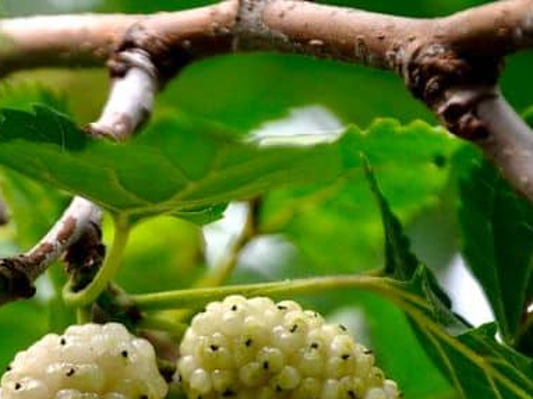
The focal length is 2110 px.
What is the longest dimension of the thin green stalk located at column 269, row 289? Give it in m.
0.025 m
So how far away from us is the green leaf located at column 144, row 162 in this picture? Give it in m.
0.180 m
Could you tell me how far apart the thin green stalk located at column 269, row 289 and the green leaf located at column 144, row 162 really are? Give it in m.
0.023 m
